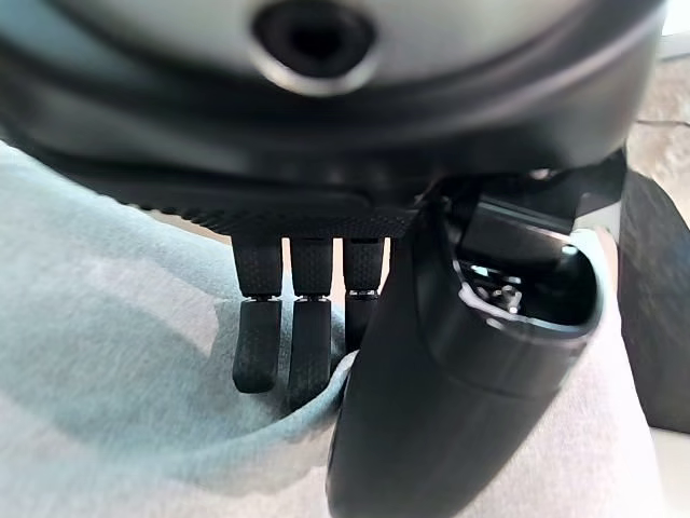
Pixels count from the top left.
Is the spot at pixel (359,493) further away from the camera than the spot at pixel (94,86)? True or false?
true
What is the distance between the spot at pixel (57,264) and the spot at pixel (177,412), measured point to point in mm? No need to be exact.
My estimate is 92 mm.
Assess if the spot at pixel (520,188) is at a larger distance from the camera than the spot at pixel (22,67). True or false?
true
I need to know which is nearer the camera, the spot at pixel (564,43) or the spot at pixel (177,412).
The spot at pixel (564,43), I think.
